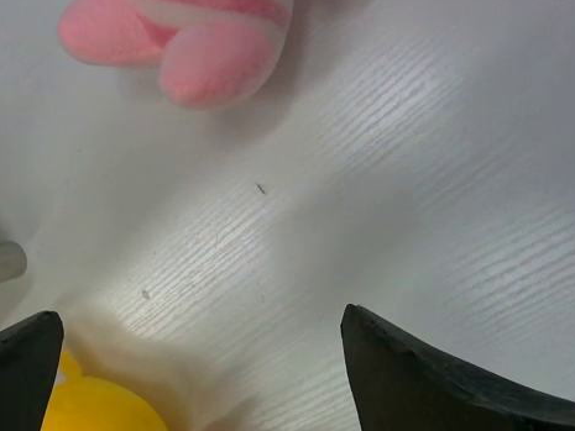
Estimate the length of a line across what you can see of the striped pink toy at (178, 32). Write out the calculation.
Actual size ≈ 9.3 cm
Opposite edges: (58, 32), (286, 32)
Size in pixels = 286 - 58 = 228 px
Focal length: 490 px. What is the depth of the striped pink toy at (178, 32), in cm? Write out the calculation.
Distance = focal length * actual size / size in pixels = 490 * 9.3 / 228 = 20.0 cm
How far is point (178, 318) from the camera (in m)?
0.281
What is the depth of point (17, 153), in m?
0.299
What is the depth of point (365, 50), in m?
0.227
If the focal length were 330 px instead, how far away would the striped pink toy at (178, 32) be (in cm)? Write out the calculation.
Distance = focal length * actual size / size in pixels = 330 * 9.3 / 228 = 13.5 cm
